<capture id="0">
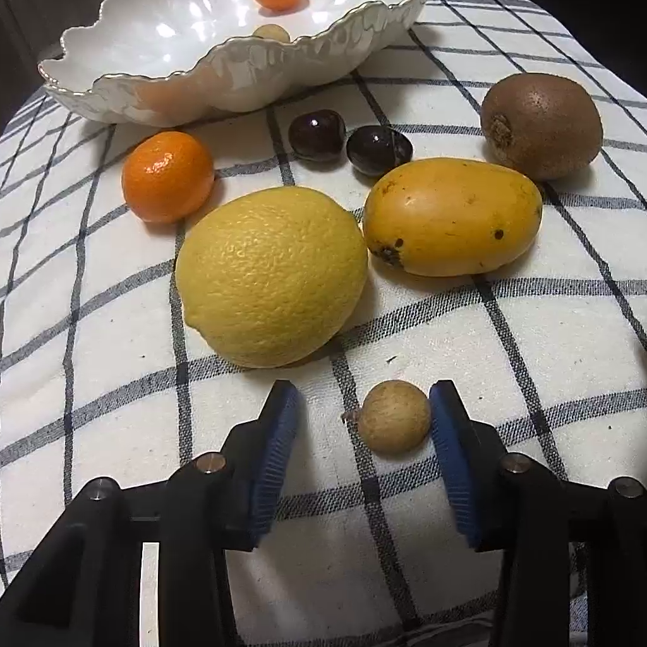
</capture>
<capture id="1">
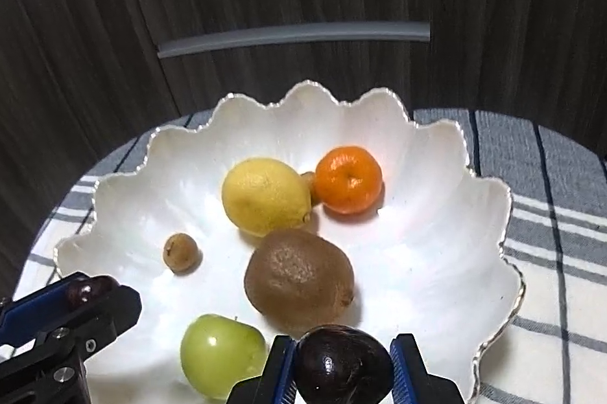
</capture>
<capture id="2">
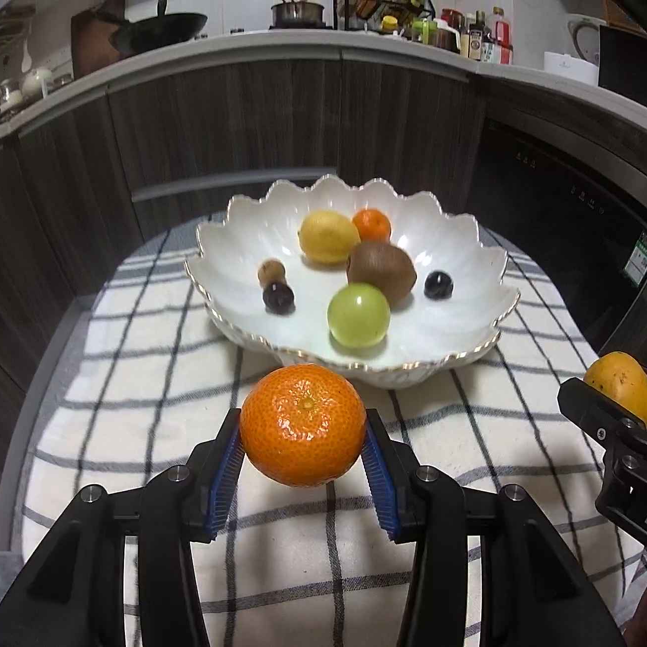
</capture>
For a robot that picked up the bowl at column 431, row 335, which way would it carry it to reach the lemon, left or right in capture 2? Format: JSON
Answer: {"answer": "left"}
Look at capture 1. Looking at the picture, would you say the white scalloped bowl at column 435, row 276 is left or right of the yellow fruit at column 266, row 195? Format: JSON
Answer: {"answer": "right"}
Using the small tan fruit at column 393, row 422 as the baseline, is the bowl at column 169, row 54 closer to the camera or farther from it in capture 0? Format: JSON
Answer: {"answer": "farther"}
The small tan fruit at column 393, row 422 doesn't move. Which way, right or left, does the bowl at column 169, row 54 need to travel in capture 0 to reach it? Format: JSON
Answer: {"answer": "right"}
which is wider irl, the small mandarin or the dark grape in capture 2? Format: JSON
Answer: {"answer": "small mandarin"}
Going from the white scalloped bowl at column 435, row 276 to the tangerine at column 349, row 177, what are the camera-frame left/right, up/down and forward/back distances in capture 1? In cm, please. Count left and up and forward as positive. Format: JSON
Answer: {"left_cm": 5.4, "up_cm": 6.5, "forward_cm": 2.2}
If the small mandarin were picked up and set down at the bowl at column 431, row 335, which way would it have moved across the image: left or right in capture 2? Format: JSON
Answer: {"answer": "right"}
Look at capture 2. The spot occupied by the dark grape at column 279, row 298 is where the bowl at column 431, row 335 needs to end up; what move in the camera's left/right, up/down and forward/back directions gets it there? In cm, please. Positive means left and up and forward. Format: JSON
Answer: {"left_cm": 13.1, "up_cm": 3.2, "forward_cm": 0.7}
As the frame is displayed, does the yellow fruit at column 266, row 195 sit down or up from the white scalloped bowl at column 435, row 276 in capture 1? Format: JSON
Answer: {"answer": "up"}
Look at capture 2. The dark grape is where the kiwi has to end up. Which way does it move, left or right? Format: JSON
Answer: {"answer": "left"}
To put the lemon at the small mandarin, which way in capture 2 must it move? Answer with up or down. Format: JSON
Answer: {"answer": "down"}
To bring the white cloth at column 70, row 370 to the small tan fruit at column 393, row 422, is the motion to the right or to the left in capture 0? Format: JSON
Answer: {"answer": "right"}
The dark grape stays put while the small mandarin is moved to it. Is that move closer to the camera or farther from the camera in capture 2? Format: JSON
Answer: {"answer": "farther"}
